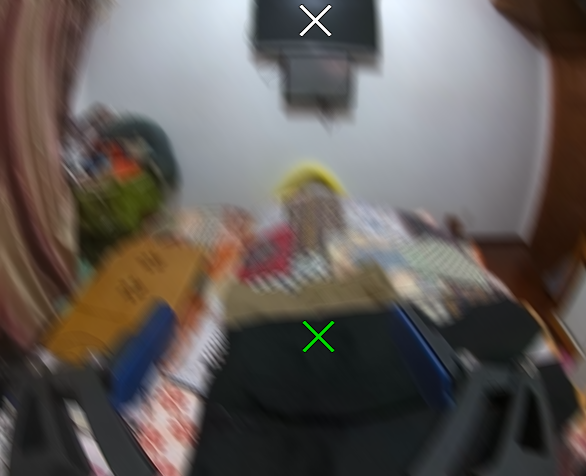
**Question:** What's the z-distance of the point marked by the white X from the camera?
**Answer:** 40.5 inches

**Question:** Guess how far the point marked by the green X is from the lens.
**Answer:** 14.3 inches

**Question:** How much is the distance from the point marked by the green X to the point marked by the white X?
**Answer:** 59.3 inches

